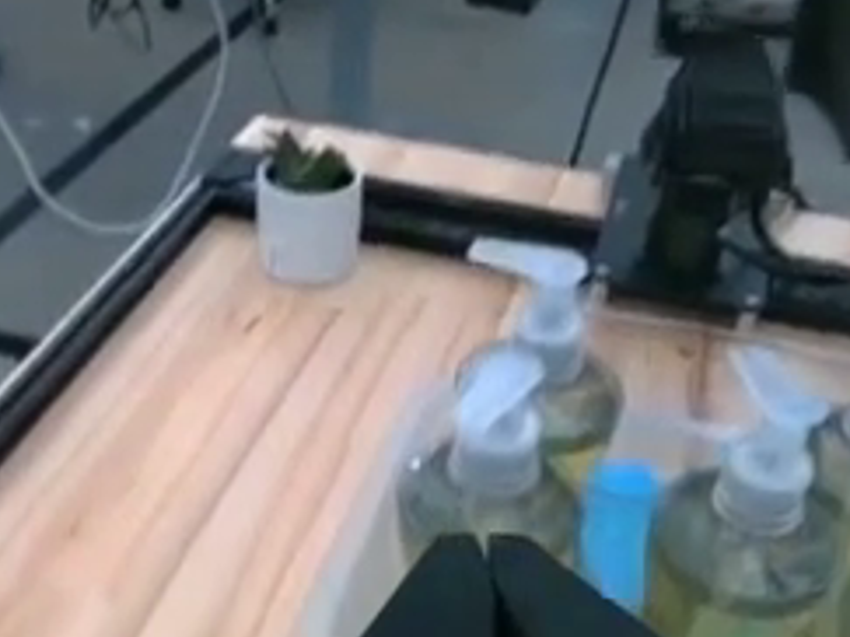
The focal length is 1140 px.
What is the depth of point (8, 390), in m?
0.691
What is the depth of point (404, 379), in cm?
75.3
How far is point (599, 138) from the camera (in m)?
3.031
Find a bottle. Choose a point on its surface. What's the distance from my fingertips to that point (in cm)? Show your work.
Where the fingertips would meet: pixel (492, 598), depth ~ 11.0 cm
Bottle: pixel (746, 544), depth ~ 34.9 cm
Ahead = object depth - fingertip depth = 34.9 - 11.0 = 23.9 cm
Right of the fingertips ~ 10.1 cm
Down from the fingertips ~ 2.5 cm
Distance = sqrt(ahead**2 + right**2 + down**2) = sqrt(23.9**2 + 10.1**2 + 2.5**2) = 26.1 cm
